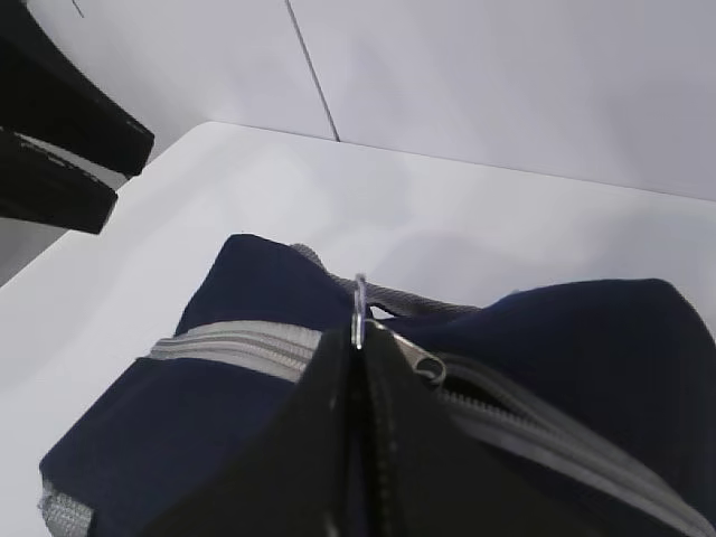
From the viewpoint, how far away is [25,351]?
55.1 centimetres

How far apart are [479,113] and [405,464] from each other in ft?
1.525

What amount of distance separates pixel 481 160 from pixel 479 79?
0.094 m

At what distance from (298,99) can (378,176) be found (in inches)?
5.83

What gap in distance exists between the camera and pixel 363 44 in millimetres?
518

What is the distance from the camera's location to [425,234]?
0.499m

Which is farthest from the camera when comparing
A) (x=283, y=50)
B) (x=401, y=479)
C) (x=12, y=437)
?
(x=283, y=50)

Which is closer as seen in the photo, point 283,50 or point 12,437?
point 12,437

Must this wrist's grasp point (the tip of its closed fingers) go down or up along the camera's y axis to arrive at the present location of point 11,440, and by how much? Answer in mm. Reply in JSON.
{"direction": "down", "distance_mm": 137}

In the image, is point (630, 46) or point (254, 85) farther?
point (254, 85)

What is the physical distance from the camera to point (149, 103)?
0.889m

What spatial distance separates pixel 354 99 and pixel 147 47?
13.98 inches

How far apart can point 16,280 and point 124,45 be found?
362 mm

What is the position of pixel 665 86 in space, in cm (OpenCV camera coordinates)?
(20.9, -11.1, 38.1)

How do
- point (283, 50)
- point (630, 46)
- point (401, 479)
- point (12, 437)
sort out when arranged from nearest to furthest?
1. point (401, 479)
2. point (630, 46)
3. point (12, 437)
4. point (283, 50)

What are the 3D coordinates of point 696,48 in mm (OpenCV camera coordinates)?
(212, -126, 350)

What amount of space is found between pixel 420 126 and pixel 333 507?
52.2 cm

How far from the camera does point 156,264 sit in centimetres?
58.9

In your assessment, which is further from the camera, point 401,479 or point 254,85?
point 254,85

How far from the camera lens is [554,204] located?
0.475 metres

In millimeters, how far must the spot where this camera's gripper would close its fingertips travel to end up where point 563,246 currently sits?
362

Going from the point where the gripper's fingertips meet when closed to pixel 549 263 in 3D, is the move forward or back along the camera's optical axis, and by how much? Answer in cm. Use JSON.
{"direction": "forward", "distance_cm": 31.5}

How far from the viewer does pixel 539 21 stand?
1.307ft

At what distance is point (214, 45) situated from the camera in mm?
661

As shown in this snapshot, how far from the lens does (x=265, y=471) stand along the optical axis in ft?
0.225

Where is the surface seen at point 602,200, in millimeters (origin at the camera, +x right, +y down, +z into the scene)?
(202, -40, 461)

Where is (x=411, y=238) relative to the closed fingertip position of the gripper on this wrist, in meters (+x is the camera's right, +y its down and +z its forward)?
(0.047, -0.034, 0.381)
